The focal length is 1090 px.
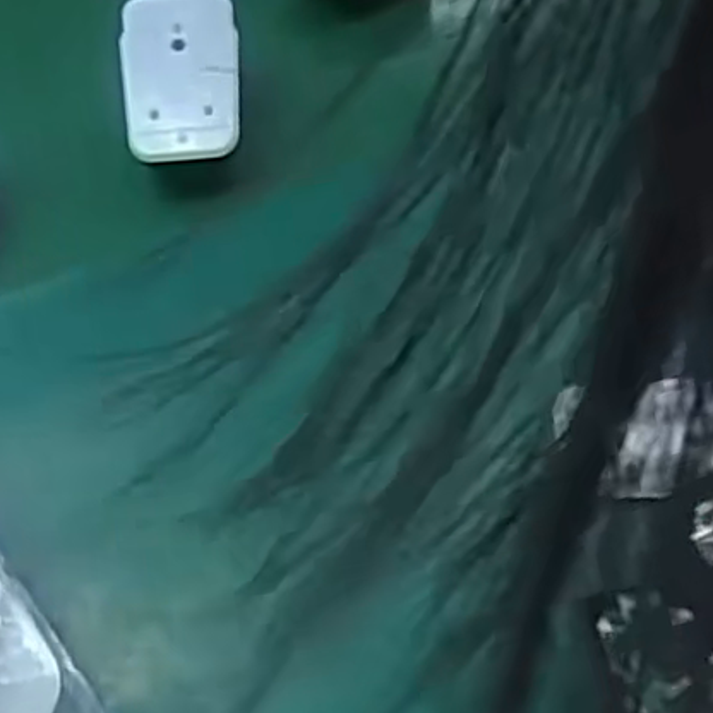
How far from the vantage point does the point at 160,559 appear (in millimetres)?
373

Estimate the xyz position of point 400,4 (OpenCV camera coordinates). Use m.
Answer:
(0.019, -0.157, 0.502)

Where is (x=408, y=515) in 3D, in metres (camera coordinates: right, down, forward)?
(0.019, 0.058, 0.395)

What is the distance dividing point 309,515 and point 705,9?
0.32 meters

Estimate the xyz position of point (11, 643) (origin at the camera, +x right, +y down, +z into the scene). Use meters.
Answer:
(-0.094, 0.078, 0.289)

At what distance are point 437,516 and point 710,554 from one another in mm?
97

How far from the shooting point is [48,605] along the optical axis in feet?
1.14

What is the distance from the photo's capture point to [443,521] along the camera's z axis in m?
0.39

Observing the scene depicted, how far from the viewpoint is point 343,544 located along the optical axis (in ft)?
1.26

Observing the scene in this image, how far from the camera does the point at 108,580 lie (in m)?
0.36

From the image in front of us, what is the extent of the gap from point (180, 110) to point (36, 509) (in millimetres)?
164

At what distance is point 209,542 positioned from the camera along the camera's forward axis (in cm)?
38.2

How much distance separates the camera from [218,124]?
425 millimetres

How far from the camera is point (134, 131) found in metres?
0.42

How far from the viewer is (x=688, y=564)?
338mm
